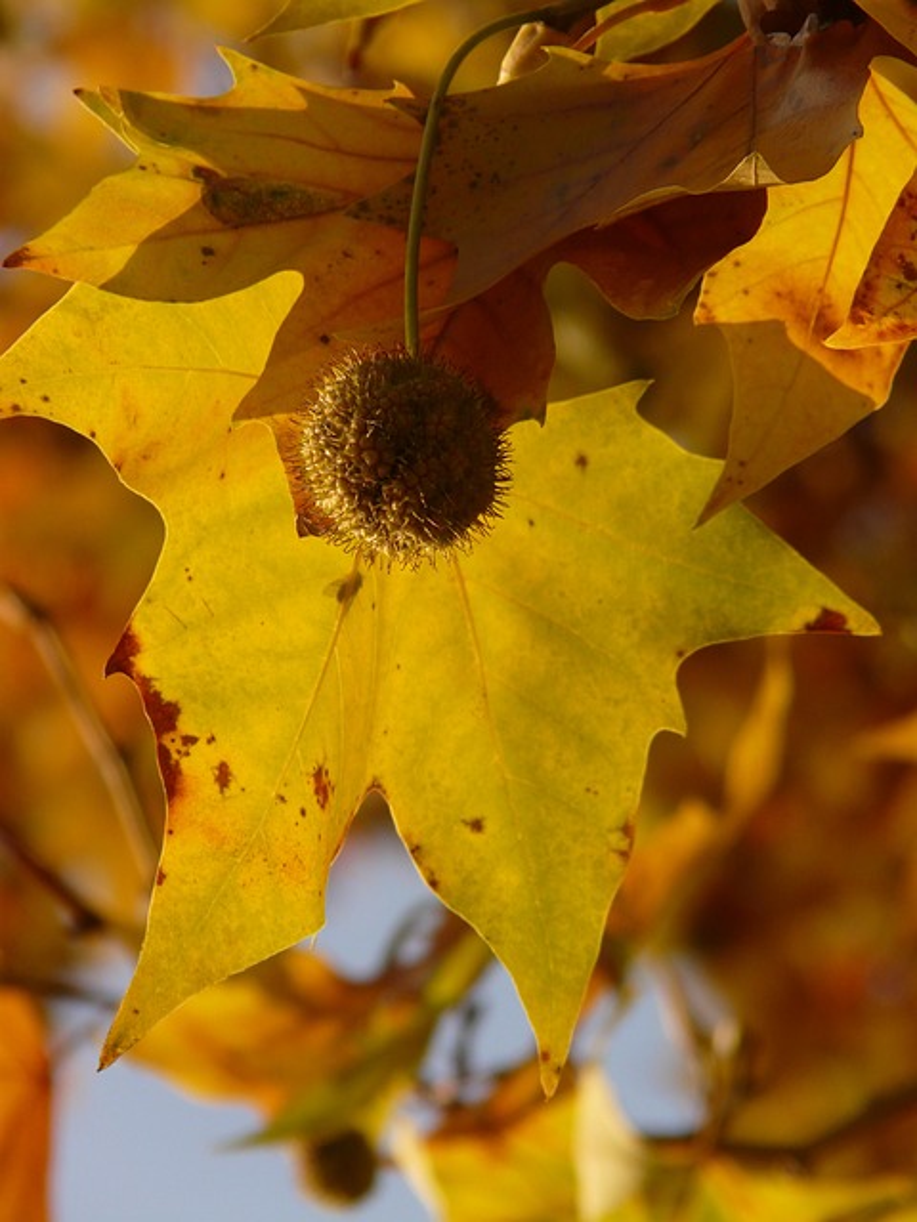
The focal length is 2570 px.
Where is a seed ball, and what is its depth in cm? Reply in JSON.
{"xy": [402, 455], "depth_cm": 34.1}
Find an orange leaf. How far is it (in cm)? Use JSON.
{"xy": [629, 142], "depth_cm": 33.5}
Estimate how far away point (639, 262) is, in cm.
34.1
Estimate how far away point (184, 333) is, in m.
0.350
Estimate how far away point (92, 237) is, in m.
0.332
